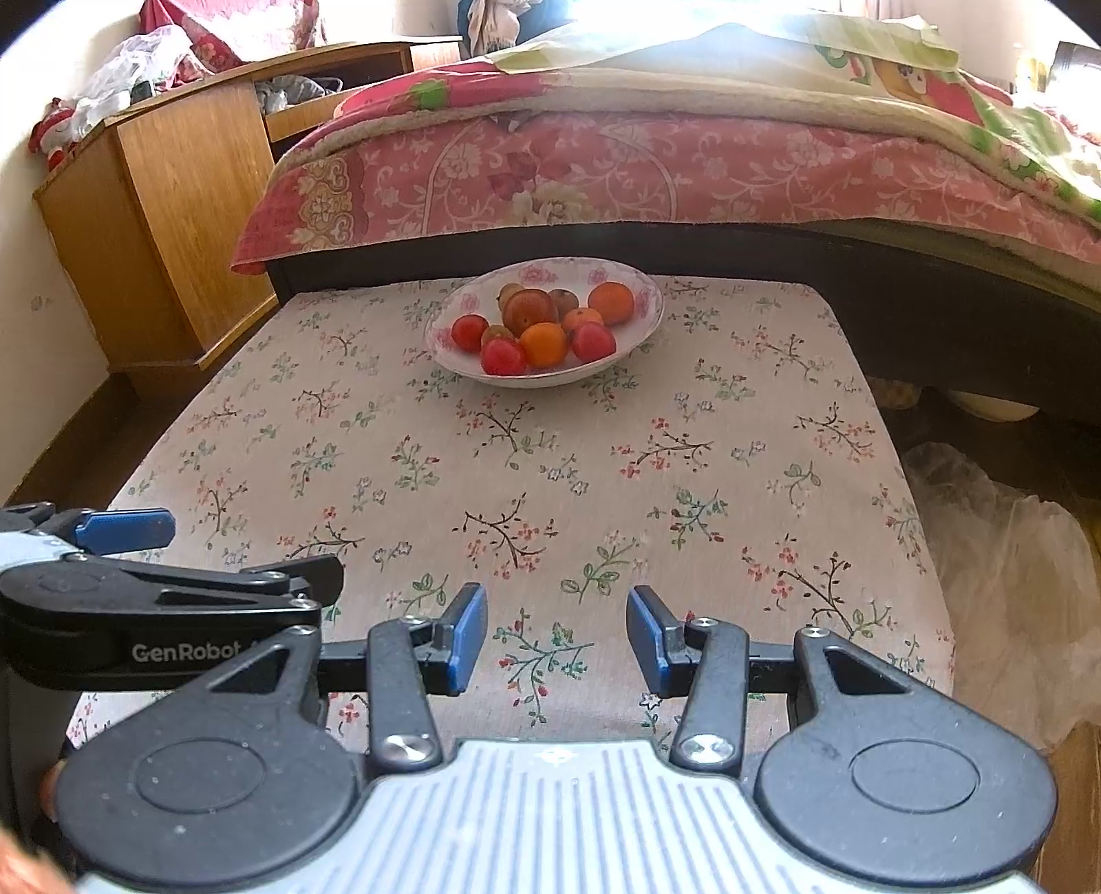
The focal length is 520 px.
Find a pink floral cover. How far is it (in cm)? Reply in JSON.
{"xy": [510, 169], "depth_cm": 42.1}
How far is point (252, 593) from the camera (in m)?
0.12
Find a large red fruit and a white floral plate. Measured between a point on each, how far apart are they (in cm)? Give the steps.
Large red fruit: pixel (594, 342), depth ≈ 33.9 cm
White floral plate: pixel (575, 274), depth ≈ 42.7 cm
Offset across the image ≈ 8.7 cm
Depth offset = 42.7 - 33.9 = 8.8 cm
Straight-line distance = sqrt(offset across the image^2 + depth offset^2) = sqrt(8.7^2 + 8.8^2) = 12.4 cm
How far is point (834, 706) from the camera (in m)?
0.06
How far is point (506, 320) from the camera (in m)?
0.37
